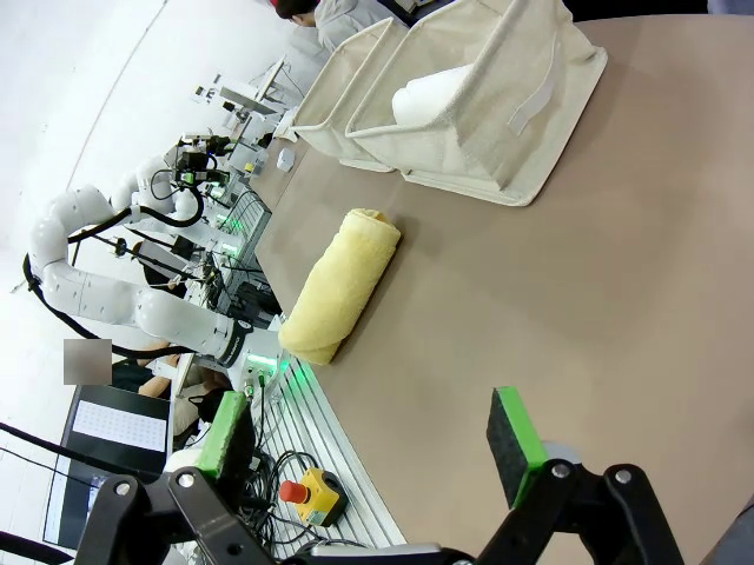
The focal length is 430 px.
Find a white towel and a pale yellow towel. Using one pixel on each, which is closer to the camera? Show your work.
White towel: pixel (430, 95), depth ≈ 48.1 cm
Pale yellow towel: pixel (336, 286), depth ≈ 54.3 cm
Depths: 48.1 < 54.3
Answer: white towel
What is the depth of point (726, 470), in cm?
17.7
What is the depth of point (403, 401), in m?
0.441
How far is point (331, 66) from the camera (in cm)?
80.2
